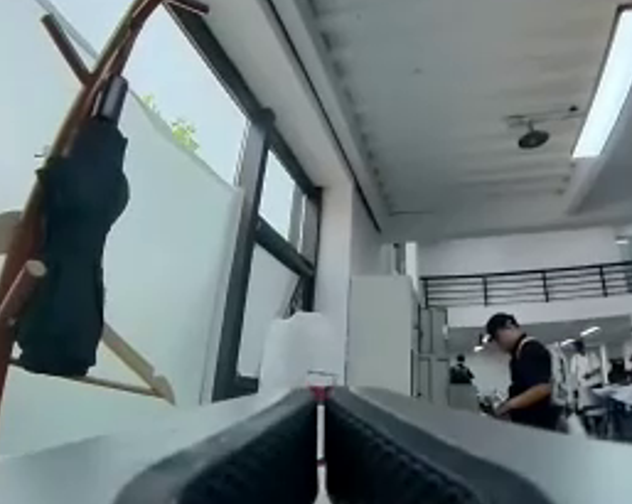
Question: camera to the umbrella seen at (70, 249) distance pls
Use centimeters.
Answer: 29.3 centimeters.

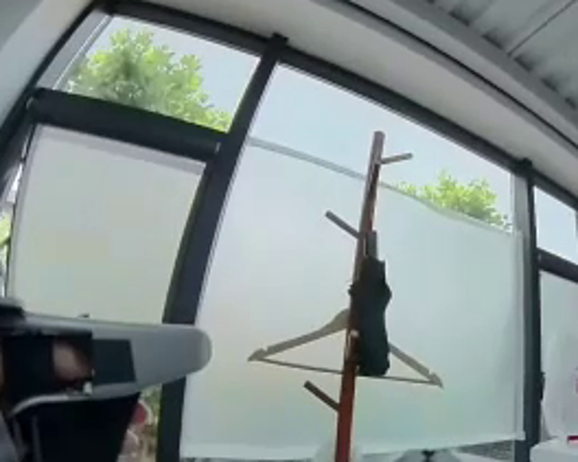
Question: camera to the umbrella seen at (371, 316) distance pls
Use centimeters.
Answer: 64.3 centimeters.

